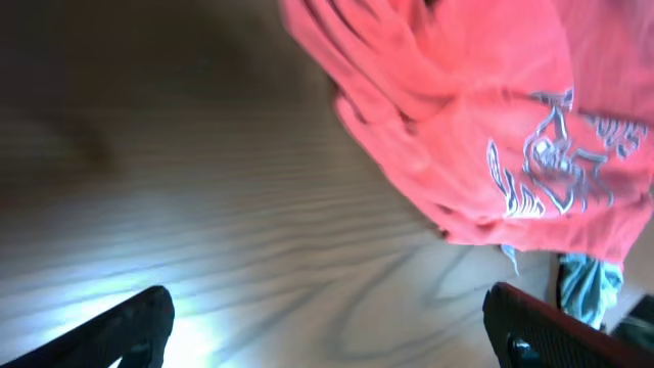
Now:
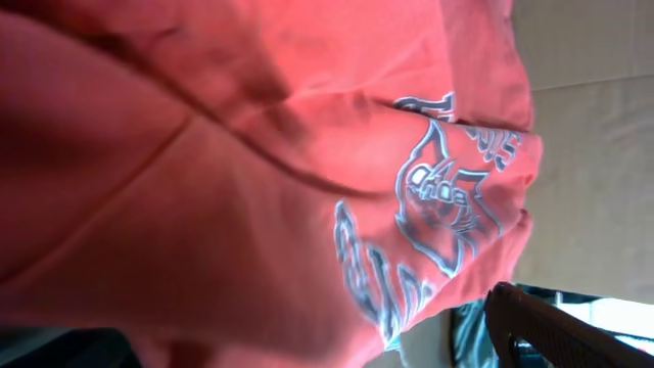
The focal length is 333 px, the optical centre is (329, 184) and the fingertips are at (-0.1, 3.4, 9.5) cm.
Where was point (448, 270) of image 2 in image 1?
[559, 205]
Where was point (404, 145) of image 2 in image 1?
[531, 122]
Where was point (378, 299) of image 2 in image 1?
[507, 189]
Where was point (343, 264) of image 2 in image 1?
[490, 167]
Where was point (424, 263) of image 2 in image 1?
[539, 192]
